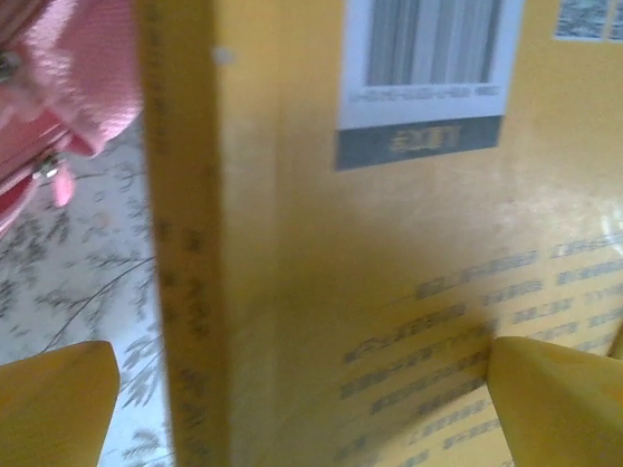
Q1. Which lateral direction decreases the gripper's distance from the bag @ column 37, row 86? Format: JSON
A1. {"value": "left"}

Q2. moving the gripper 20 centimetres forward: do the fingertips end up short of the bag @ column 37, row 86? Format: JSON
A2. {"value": false}

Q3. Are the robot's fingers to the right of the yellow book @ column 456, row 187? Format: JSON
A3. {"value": false}

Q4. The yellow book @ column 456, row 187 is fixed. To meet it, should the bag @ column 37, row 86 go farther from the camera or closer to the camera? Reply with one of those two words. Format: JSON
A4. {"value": "closer"}

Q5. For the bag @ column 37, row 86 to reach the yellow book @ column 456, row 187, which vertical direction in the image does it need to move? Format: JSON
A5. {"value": "down"}

